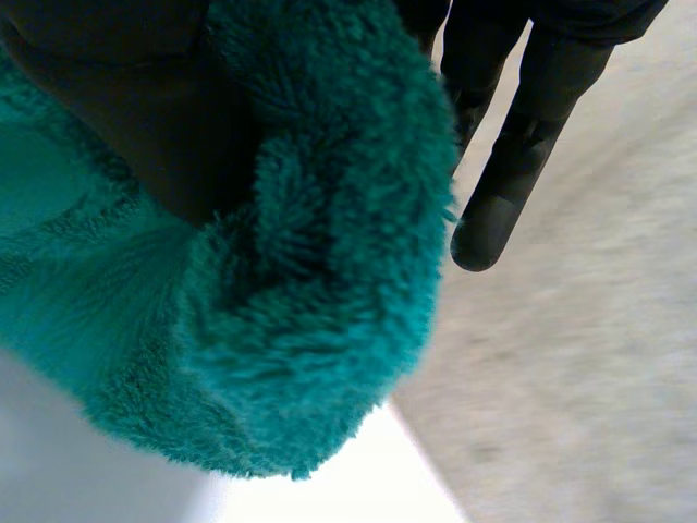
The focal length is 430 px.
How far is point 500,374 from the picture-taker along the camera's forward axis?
0.55 metres

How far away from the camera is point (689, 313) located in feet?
1.61

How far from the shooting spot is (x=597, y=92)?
589mm

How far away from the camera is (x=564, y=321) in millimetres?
536

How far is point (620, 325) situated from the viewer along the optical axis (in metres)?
0.51

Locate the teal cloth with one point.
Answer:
(306, 327)

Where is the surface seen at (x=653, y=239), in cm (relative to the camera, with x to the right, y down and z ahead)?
(38.1, -2.3, 52.3)

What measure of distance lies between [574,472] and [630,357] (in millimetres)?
149

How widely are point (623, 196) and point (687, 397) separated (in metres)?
0.25

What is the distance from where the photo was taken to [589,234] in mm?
550

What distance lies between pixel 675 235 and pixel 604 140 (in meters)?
0.15

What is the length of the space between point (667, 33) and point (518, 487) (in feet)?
2.05

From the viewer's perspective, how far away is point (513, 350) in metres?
0.55

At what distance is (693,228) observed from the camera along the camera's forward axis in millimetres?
510

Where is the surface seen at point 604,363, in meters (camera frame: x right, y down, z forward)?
(0.312, 0.126, 0.510)
